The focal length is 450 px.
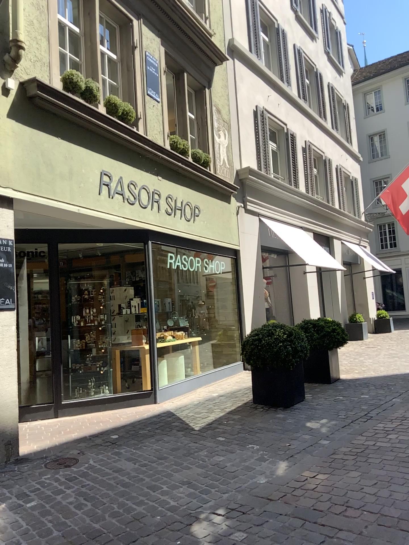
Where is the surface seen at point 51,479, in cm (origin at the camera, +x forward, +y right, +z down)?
(353, -120, 162)

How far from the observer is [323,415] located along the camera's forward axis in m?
4.98

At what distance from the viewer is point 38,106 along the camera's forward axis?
15.3 ft

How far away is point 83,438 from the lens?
4543mm

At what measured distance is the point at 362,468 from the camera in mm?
3393

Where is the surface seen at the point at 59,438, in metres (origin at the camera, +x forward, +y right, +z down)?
(4.50, -1.44, 1.66)

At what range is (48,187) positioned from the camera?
4625 millimetres

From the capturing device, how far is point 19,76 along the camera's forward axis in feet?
15.2

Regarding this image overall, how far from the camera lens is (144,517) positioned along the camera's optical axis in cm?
291

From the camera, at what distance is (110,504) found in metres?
3.09

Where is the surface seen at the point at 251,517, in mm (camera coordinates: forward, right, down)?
(2791, 283, 1517)

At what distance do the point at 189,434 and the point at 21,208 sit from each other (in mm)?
2848

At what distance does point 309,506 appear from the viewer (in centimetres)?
284

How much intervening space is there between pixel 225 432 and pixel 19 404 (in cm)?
208
